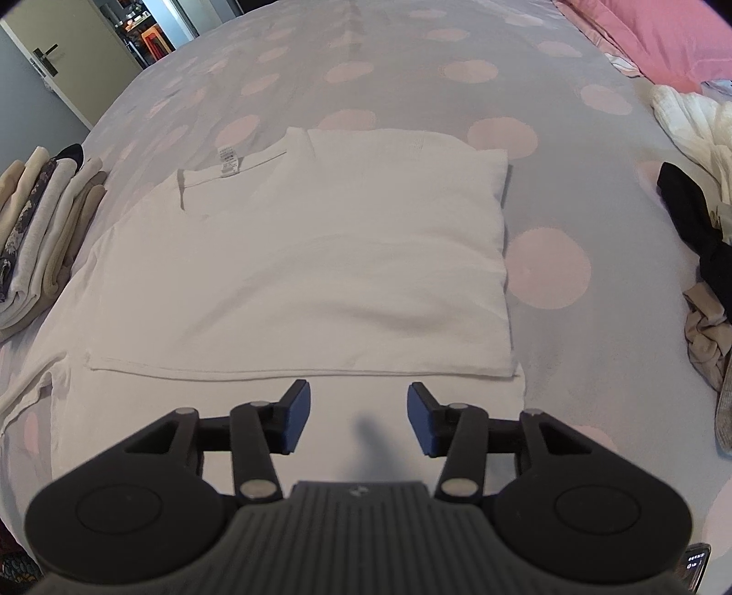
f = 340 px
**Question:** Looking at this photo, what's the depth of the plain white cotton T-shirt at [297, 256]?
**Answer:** Roughly 28.1 centimeters.

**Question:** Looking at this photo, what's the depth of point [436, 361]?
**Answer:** Roughly 21.6 centimeters.

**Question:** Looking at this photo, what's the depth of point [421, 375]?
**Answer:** Roughly 21.6 centimeters.

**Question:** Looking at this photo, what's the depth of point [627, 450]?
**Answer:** Roughly 15.6 centimeters.

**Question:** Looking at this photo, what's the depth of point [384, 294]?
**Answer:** Roughly 24.6 centimeters.

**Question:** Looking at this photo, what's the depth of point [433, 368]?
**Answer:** Roughly 21.4 centimeters.

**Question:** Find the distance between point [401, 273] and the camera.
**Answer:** Roughly 24.9 centimeters.

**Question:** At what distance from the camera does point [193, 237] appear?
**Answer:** Roughly 33.1 centimeters.

